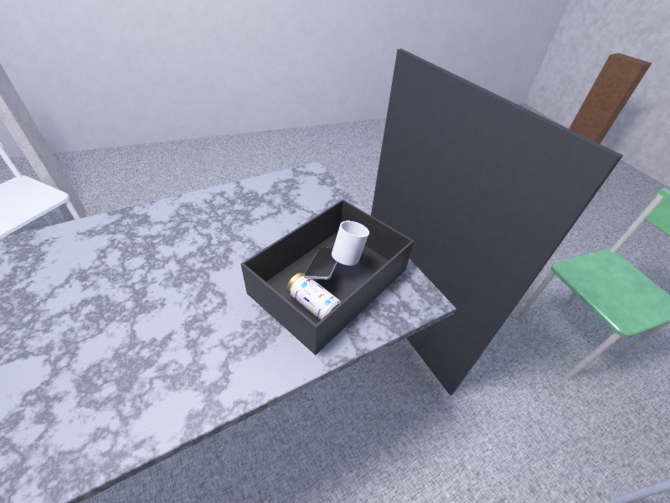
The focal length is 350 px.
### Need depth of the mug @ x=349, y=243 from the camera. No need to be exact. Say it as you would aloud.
eighty-nine centimetres

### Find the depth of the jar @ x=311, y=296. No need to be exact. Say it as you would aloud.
eighty-five centimetres

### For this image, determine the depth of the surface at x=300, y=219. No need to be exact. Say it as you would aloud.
one hundred sixteen centimetres

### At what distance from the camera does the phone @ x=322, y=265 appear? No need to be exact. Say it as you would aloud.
ninety-two centimetres

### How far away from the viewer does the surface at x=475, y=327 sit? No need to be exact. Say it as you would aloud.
one hundred thirty-eight centimetres

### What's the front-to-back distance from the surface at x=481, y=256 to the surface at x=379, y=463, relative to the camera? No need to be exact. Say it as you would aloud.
twenty-five centimetres

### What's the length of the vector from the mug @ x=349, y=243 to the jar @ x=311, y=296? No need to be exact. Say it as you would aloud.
sixteen centimetres

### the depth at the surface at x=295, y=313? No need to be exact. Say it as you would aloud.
seventy-seven centimetres

